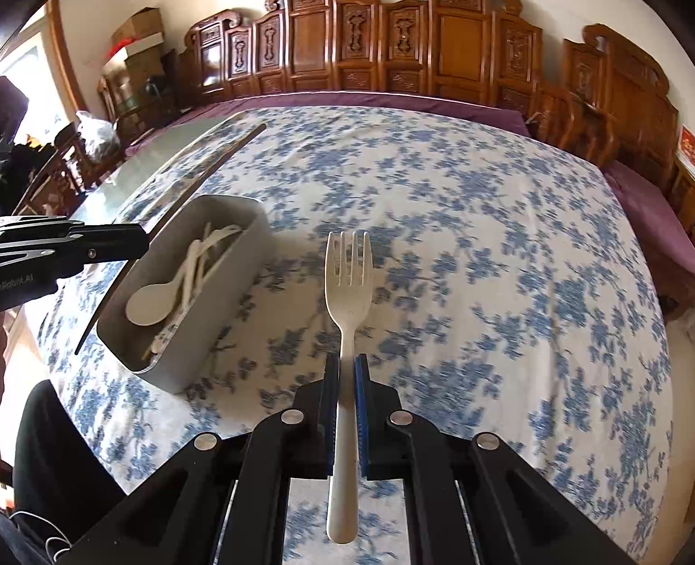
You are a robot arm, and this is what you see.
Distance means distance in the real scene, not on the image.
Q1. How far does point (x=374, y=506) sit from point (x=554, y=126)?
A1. 95.4 cm

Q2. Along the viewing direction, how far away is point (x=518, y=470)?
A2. 5.1 cm

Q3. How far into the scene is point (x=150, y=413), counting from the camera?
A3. 19.3 cm

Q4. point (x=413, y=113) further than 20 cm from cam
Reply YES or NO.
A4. YES

